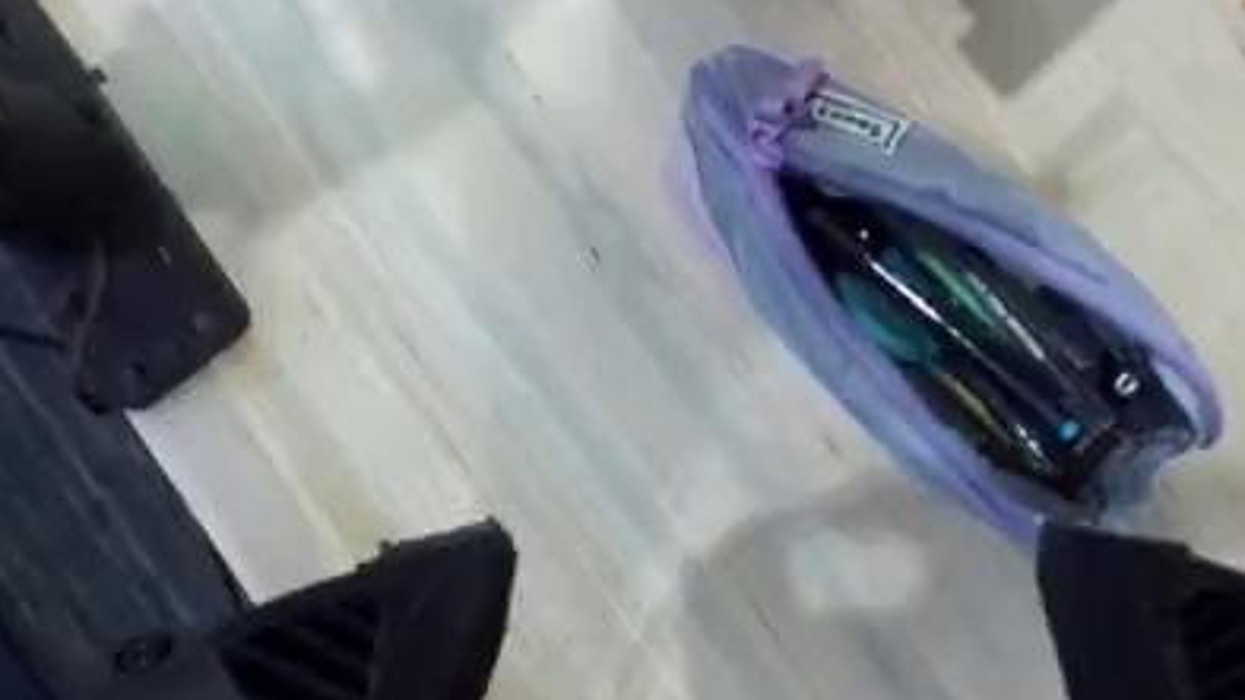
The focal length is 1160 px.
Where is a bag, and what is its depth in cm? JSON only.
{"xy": [777, 121], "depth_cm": 36.1}
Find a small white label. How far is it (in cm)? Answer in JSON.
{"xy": [850, 118], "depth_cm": 39.9}
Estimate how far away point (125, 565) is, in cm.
145.3
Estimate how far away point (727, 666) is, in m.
0.467
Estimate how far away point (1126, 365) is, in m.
0.406
